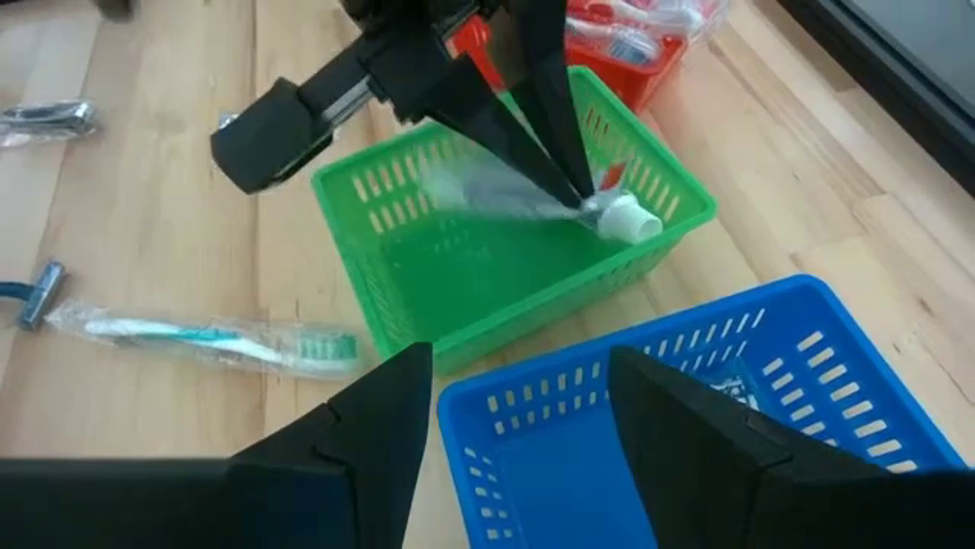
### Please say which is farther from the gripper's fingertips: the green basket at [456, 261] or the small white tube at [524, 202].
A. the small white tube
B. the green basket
B

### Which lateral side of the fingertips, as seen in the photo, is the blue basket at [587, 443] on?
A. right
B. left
A

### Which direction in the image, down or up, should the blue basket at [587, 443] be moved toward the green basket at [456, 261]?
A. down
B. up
B

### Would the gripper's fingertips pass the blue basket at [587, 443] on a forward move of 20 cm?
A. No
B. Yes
B

